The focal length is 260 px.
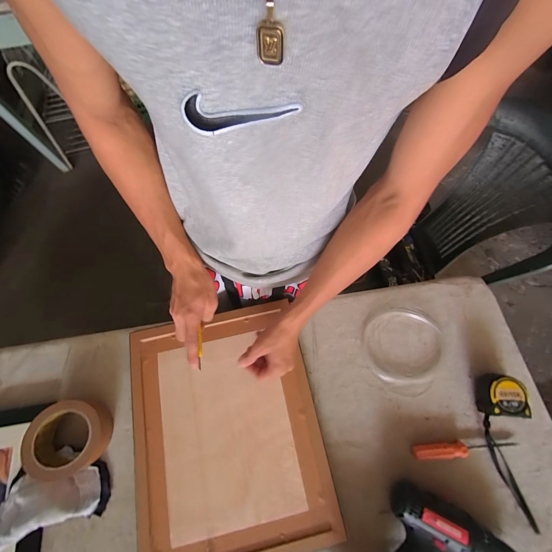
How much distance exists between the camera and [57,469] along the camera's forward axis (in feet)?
1.30

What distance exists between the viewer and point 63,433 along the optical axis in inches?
17.90

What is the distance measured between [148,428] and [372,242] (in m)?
0.47

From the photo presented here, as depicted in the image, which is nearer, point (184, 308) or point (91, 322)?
point (184, 308)

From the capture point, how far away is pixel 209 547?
393 millimetres

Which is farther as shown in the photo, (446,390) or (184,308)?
(446,390)

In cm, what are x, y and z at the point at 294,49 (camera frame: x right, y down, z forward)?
(1.0, -12.4, 14.3)

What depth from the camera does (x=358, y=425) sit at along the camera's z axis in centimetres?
45.6

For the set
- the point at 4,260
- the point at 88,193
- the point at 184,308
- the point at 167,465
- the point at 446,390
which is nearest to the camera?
the point at 184,308

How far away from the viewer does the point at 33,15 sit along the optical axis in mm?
187

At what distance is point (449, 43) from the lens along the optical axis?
0.14 metres

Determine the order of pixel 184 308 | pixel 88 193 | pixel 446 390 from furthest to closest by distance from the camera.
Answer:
pixel 88 193 > pixel 446 390 > pixel 184 308

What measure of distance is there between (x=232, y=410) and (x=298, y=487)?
6.21 inches

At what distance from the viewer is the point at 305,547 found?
0.39 m

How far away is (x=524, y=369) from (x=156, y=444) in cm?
67.6

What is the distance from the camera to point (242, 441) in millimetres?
443

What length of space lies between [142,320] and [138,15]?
1.88m

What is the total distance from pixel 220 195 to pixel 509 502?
0.63m

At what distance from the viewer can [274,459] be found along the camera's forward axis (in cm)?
43.4

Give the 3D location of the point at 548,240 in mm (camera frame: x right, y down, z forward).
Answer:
(1463, -191, 1401)

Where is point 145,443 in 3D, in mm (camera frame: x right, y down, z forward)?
(-220, 281, 439)

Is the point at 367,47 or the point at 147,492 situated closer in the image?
the point at 367,47

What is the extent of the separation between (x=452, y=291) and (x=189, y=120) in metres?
0.57
